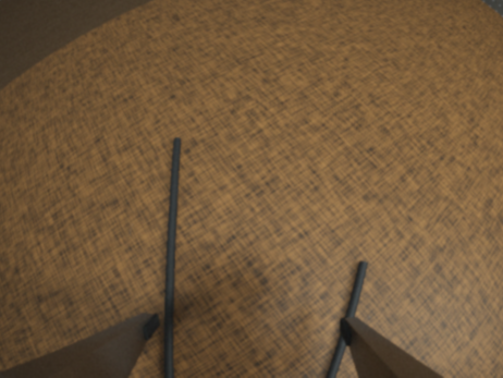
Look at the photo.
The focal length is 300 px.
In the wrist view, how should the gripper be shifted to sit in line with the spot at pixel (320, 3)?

7.0 cm to the right, then 27.3 cm up

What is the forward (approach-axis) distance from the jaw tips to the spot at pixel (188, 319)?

6.2 cm

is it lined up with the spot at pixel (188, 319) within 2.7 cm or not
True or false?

false

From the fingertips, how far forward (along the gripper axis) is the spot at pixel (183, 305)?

6.5 cm

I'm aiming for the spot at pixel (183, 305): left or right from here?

left

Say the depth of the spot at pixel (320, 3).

32.5 cm

